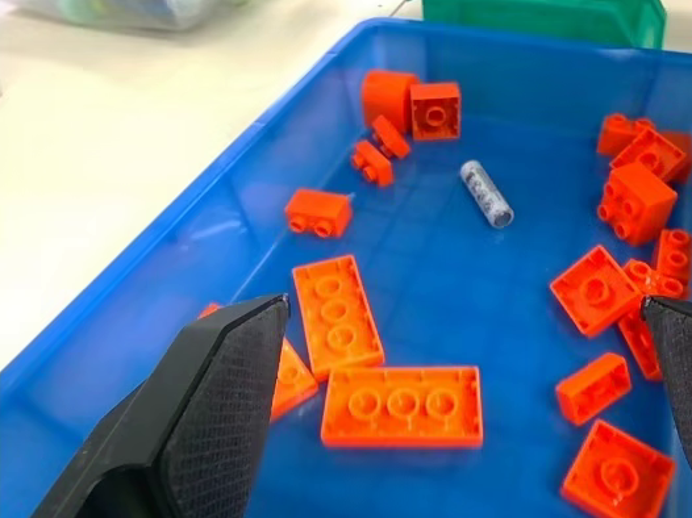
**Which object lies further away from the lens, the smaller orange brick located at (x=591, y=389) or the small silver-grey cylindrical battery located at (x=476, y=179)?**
the small silver-grey cylindrical battery

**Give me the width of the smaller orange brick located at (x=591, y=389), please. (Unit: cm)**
about 1.7 centimeters

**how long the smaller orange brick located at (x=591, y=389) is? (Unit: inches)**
about 1.3 inches

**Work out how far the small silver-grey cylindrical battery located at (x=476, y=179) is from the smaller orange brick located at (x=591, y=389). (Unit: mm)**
about 134 millimeters

